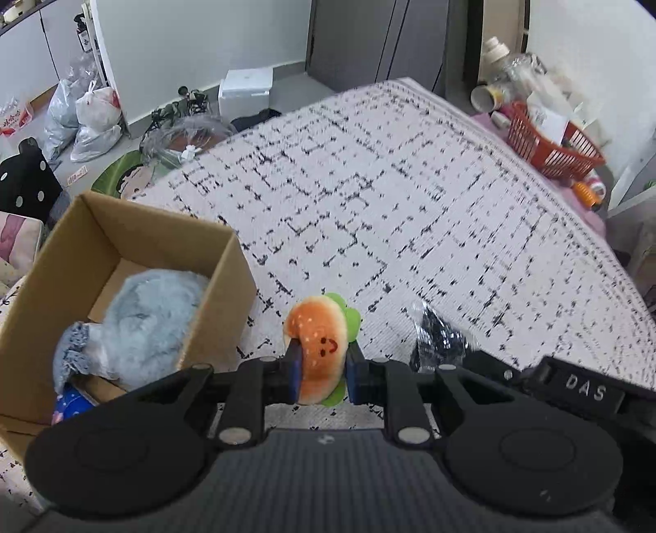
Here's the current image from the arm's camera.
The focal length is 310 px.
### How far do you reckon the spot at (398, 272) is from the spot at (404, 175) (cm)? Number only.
12.9

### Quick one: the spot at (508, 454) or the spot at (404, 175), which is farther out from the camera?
spot at (404, 175)

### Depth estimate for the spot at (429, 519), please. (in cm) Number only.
3.6

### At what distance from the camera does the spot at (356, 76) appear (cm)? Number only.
113.6

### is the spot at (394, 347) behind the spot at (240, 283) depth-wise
yes

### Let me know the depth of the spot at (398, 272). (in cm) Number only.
28.1

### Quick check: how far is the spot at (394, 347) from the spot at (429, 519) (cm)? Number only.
21.5

